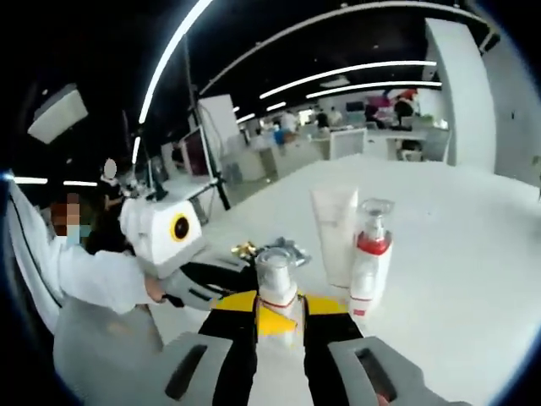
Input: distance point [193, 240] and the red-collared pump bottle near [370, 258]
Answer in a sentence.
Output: The distance from point [193, 240] to the red-collared pump bottle near [370, 258] is 0.195 m.
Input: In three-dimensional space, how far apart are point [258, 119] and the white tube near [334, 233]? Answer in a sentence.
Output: Going straight from point [258, 119] to the white tube near [334, 233] covers 4.620 m.
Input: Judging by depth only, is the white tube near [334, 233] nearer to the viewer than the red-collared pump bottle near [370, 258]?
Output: no
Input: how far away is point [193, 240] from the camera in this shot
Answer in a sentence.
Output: In this image, the depth of point [193, 240] is roughly 0.179 m.
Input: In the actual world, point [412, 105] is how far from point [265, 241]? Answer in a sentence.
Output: Point [412, 105] and point [265, 241] sit about 4.328 m from each other.
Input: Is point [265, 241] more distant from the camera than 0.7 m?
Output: no
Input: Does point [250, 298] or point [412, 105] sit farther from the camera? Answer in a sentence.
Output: Between point [250, 298] and point [412, 105], the one lying at greater depth is point [412, 105].
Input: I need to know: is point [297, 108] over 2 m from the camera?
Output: yes
